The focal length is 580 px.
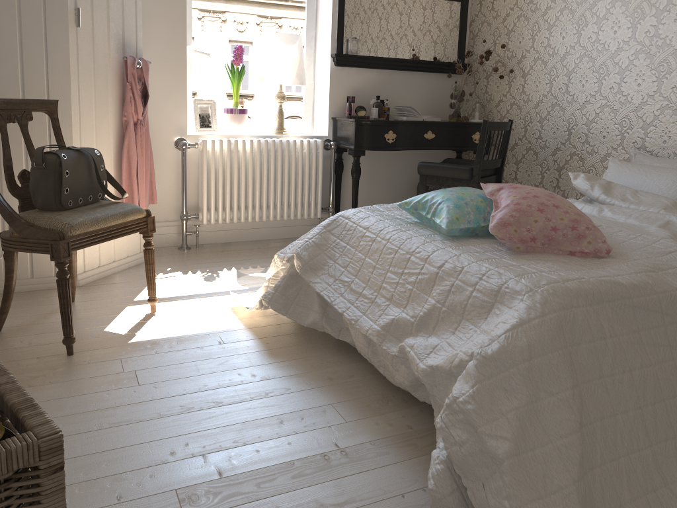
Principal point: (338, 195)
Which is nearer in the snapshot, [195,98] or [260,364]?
[260,364]

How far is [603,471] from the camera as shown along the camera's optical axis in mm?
1214

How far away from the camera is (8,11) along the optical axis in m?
2.53

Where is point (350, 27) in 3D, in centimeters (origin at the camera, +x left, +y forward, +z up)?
(-8, 393, 113)

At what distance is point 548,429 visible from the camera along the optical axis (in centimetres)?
118

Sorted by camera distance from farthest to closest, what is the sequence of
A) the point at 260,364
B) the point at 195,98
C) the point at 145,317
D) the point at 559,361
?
1. the point at 195,98
2. the point at 145,317
3. the point at 260,364
4. the point at 559,361

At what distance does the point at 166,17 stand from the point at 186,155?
2.68 ft

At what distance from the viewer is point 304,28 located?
406 cm

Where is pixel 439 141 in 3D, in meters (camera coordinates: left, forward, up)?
(-0.68, 3.94, 0.36)

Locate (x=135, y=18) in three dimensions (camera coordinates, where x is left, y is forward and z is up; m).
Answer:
(1.07, 3.07, 0.93)

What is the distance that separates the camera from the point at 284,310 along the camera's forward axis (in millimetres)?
2225

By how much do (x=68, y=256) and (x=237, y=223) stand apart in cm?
179

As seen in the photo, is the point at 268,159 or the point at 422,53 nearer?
the point at 268,159

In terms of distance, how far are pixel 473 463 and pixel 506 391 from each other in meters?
0.16

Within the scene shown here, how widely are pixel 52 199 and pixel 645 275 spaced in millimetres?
1957

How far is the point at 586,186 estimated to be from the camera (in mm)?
2743

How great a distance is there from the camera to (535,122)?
378 cm

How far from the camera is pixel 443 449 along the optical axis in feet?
4.28

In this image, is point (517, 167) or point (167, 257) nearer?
point (167, 257)

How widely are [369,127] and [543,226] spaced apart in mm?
2067

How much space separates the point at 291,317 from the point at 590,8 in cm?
251

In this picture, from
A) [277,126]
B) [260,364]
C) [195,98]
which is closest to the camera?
[260,364]

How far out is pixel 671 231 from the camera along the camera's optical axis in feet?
7.06
